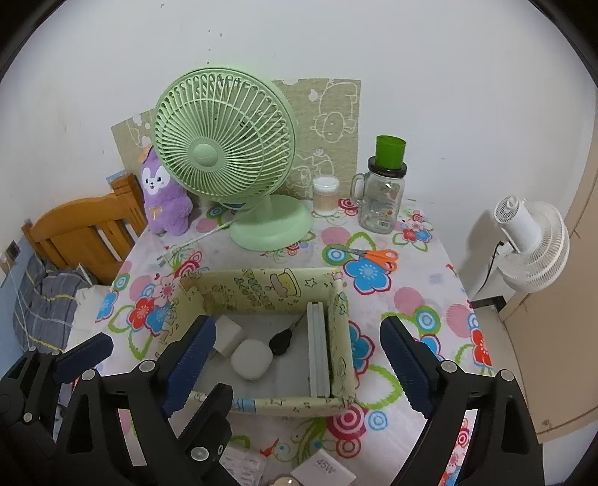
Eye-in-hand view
Comparing how far the surface at (x=404, y=145) and the surface at (x=332, y=386) are from the camera, the nearer is the surface at (x=332, y=386).
Of the surface at (x=400, y=184) and the surface at (x=347, y=401), the more remote from the camera is the surface at (x=400, y=184).
The distance between the lens and the surface at (x=396, y=78) is 333 millimeters.
In terms of distance to the camera, between the surface at (x=466, y=203) and the surface at (x=171, y=138) the larger belongs to the surface at (x=466, y=203).
As the crow flies, the surface at (x=332, y=386) to the surface at (x=400, y=184) is 333 millimeters.
